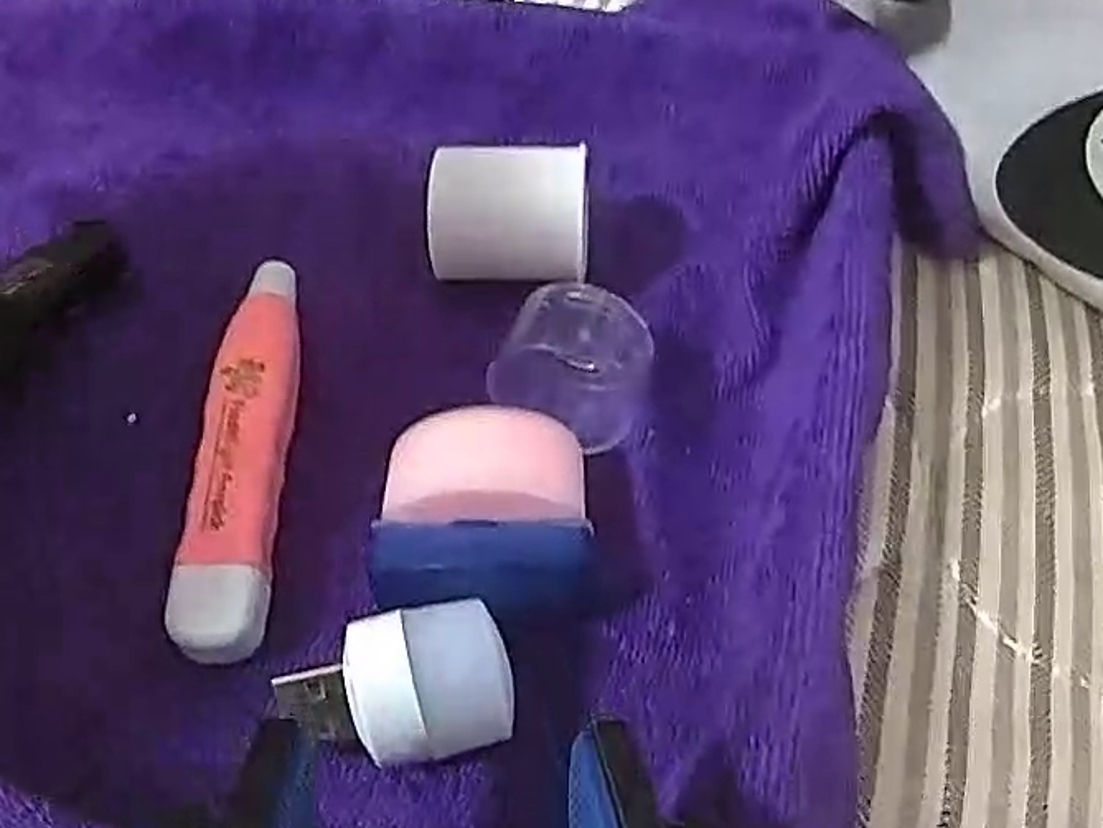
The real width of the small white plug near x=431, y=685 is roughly 2.2 centimetres.
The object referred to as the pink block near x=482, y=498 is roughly 3.2 centimetres long.
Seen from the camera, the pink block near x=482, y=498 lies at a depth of 16.1 centimetres.
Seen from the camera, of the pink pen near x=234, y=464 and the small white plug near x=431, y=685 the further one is the pink pen.
